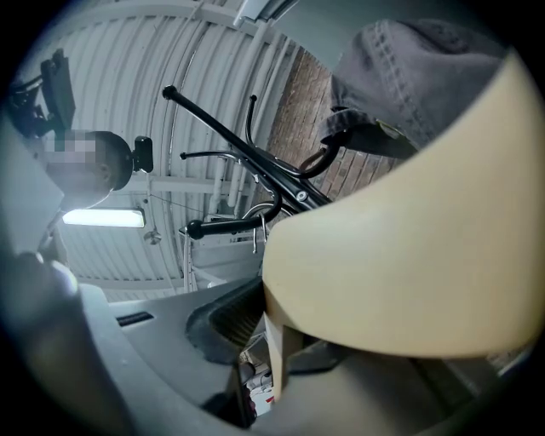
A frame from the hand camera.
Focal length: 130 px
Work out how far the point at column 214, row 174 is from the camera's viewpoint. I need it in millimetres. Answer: The depth is 1541 millimetres.
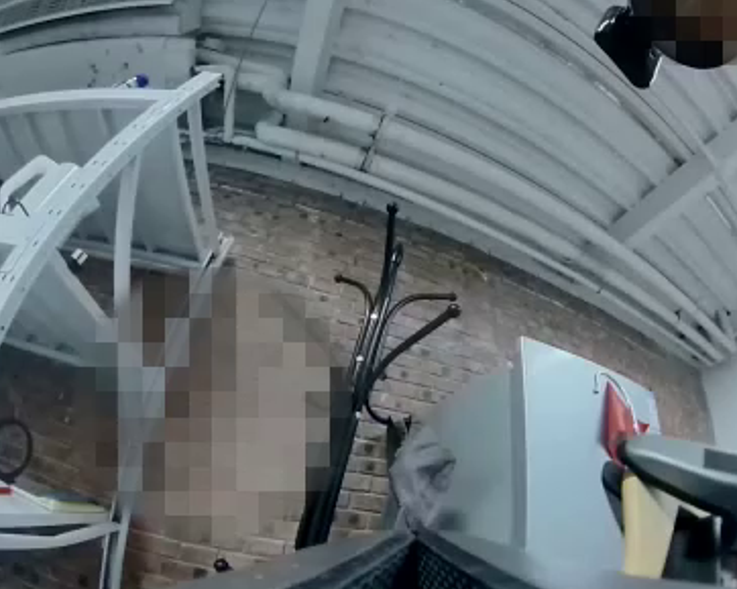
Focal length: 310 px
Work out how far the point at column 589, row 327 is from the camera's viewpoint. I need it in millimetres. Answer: The depth is 1698 millimetres.
